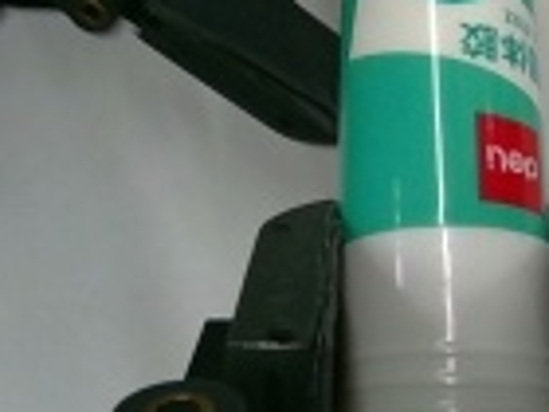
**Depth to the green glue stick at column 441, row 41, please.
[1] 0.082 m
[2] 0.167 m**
1

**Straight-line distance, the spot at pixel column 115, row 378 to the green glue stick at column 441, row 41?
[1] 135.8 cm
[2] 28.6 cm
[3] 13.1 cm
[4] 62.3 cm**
3

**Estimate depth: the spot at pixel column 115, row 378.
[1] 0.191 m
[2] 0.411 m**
1

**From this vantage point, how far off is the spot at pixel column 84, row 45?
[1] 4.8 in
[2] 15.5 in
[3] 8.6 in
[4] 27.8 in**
3

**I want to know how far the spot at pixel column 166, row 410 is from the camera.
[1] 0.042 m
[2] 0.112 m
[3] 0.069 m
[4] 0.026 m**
3

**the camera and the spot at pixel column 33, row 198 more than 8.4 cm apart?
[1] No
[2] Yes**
2

